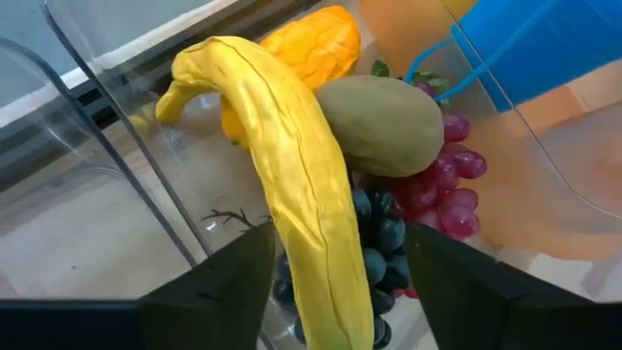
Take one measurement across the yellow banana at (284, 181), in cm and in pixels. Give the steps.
Actual span ~ 14.1 cm
Endpoints: (194, 44), (371, 311)
Span in the image = sqrt((371 - 194)**2 + (311 - 44)**2) = 320 px
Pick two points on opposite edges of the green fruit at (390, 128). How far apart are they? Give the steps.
Actual span ~ 5.4 cm
Endpoints: (364, 75), (412, 173)
Span in the image = sqrt((412 - 364)**2 + (173 - 75)**2) = 109 px
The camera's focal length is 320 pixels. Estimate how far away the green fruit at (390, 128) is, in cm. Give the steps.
Depth = focal length * actual span / span in the image = 320 * 5.4 / 109 = 15.9 cm
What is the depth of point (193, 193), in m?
0.196
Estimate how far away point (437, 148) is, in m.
0.155
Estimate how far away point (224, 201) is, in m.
0.200
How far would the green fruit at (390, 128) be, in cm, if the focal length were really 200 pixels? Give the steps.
Depth = focal length * actual span / span in the image = 200 * 5.4 / 109 = 9.9 cm
